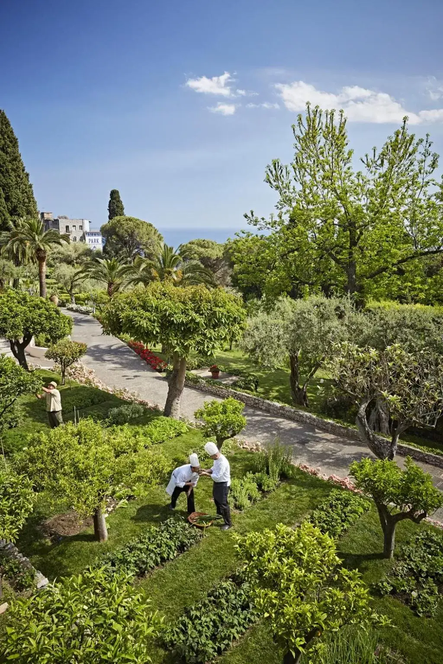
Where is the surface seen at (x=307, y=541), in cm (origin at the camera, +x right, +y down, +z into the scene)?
(104, 254, 478)

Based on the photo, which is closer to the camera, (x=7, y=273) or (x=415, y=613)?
(x=415, y=613)

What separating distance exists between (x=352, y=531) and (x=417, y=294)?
17413 millimetres

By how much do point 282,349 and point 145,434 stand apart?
761 cm

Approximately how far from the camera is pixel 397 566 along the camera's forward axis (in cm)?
732

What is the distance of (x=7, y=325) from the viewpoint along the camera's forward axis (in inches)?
590

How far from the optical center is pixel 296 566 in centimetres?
465

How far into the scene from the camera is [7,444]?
11.2 m

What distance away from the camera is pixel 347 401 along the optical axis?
17.1m

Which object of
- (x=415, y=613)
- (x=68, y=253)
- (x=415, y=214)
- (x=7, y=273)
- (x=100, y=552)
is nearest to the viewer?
(x=415, y=613)

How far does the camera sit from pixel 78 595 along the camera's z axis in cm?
392

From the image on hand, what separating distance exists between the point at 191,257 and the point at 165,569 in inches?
1974

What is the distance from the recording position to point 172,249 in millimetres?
26594

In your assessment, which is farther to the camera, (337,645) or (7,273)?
(7,273)

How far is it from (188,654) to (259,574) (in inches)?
75.5

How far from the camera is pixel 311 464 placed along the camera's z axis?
11883 millimetres

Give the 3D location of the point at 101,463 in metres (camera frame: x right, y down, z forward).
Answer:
(-2.08, 2.28, 6.81)

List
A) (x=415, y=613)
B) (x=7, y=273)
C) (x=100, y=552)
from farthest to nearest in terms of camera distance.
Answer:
(x=7, y=273) → (x=100, y=552) → (x=415, y=613)

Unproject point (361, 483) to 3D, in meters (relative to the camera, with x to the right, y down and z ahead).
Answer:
(2.60, 2.83, 7.33)

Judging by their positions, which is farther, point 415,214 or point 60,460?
point 415,214

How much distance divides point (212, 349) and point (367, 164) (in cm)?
1762

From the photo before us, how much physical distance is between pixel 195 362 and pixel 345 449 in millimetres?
8847

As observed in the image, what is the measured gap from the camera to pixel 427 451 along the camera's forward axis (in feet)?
41.2
